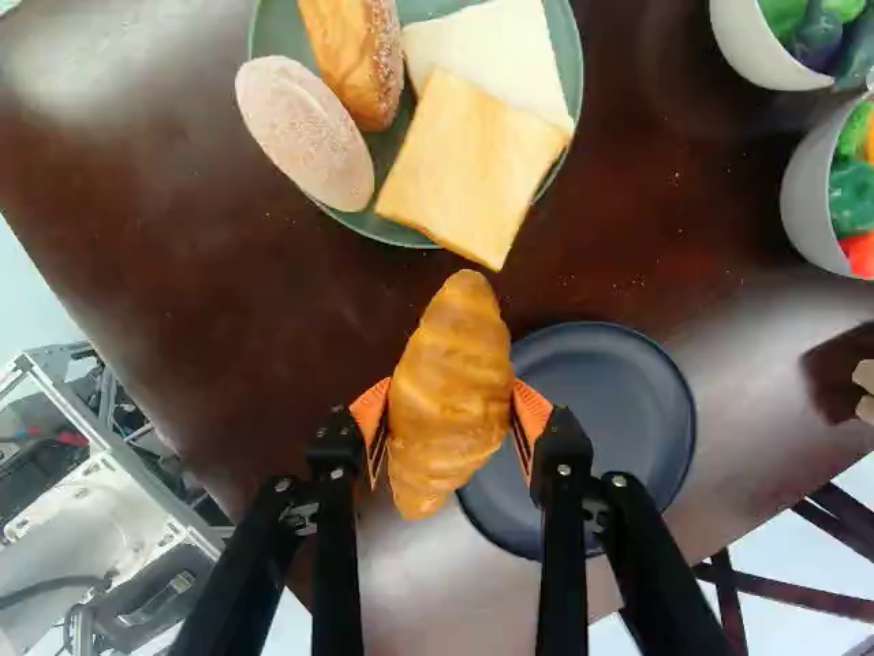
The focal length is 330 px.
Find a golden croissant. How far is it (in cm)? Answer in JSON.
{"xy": [458, 384], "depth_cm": 15.6}
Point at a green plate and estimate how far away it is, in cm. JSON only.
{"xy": [396, 231], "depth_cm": 27.3}
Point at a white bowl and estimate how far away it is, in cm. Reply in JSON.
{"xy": [806, 205], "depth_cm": 27.1}
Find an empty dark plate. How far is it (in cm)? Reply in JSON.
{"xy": [622, 410], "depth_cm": 33.4}
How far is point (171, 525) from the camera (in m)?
0.509
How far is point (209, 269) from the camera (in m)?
0.277
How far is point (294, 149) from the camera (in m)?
0.214
